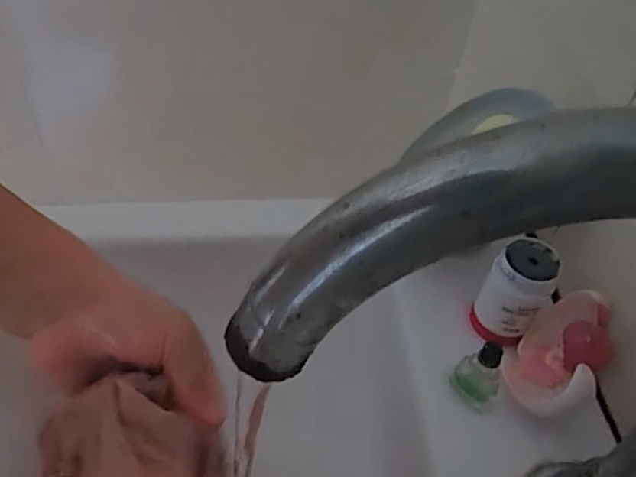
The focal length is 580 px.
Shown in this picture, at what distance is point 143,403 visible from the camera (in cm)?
29.1

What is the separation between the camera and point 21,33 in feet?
1.687

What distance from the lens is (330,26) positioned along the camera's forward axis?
1.743 ft

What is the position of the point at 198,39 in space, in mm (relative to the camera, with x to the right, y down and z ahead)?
(-112, -187, 542)

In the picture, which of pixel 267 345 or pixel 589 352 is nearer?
pixel 267 345

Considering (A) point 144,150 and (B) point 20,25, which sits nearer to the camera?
(B) point 20,25

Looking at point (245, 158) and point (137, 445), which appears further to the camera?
point (245, 158)

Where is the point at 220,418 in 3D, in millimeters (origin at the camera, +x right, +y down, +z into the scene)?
(-54, 99, 318)

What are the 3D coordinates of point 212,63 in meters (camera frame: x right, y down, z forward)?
(-0.102, -0.171, 0.562)

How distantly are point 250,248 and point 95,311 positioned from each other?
0.127 metres

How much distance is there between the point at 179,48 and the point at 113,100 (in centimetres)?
8.9

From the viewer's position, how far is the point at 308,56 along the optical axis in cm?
55.7

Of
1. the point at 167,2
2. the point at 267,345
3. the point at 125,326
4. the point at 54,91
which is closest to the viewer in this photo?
the point at 267,345

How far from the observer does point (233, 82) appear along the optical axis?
57.9cm

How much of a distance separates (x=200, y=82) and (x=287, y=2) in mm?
122

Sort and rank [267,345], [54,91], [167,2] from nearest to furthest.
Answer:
[267,345]
[167,2]
[54,91]

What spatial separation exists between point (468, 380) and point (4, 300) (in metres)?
0.258

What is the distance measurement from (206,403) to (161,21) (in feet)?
1.183

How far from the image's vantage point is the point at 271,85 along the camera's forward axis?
58.1cm

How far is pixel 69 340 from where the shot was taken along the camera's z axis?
0.314 meters

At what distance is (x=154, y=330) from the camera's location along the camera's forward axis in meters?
0.321

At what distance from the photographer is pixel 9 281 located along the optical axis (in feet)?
0.985

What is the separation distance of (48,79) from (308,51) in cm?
24.9
